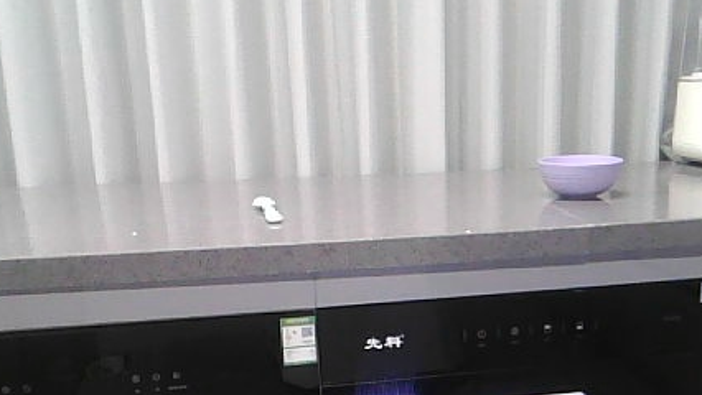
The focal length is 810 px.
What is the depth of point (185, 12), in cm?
153.9
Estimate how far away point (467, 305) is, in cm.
108.5
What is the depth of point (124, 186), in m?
1.563
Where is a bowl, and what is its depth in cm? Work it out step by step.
Position in the image: (572, 175)
Edge pixels: (542, 176), (617, 176)
Apparent span = 617 − 542 = 75 px
Real span ≈ 11.7 cm
Depth = focal length × real span / apparent span = 810 × 11.7 / 75 = 126.4 cm
